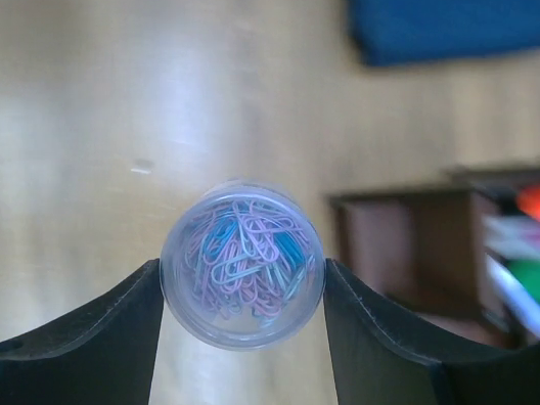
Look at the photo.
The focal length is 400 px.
Give me the direct distance from pixel <217, 223> to the dark brown organiser at <403, 245>.
Answer:
20.8 cm
Which is closer to the camera if you compare pixel <379, 361> and pixel <173, 53>?
Answer:
pixel <379, 361>
How far is pixel <28, 354> to pixel <4, 16>?
Answer:
31.1 cm
How far does the dark brown organiser at <403, 245> lie from the point of view of this shot?
Answer:
31.0 cm
Quick one: depth of pixel <436, 225>?
Answer:
26.8 cm
How far is pixel <379, 361> away from pixel <173, 53>?
Answer:
30.1 cm
Estimate the camera's range to pixel <4, 16>.
Answer:
28.7 cm
ok so pixel <28, 354> and pixel <217, 223>, which one is further away from the camera in this shot
Answer:
pixel <217, 223>
